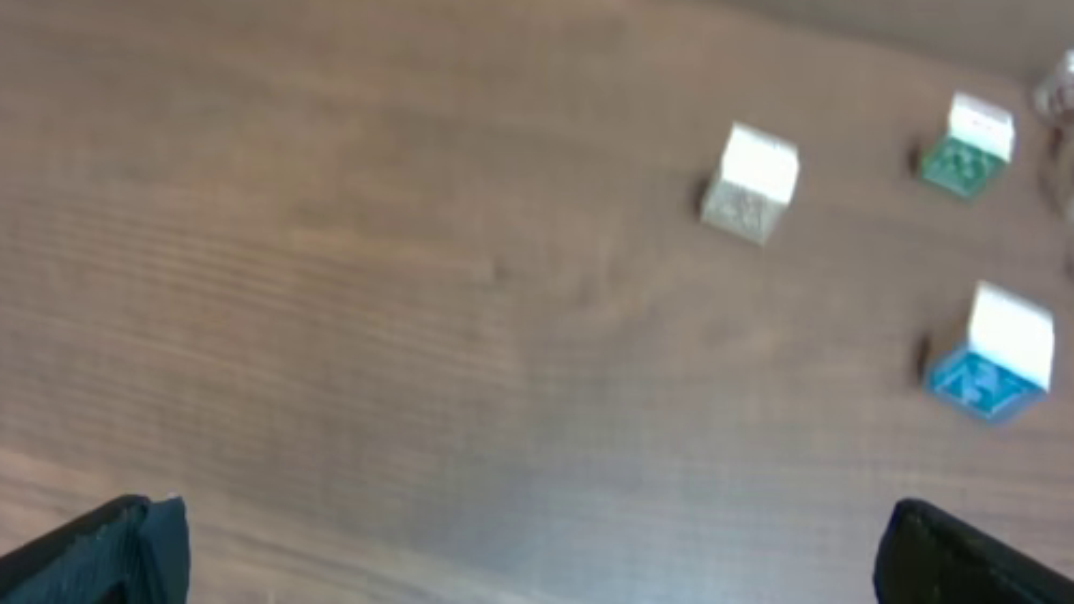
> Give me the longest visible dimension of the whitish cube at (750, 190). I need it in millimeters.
46 millimetres end to end.
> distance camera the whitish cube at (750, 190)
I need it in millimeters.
Somewhere near 302 millimetres.
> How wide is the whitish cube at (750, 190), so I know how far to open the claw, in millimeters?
Maybe 32 millimetres.
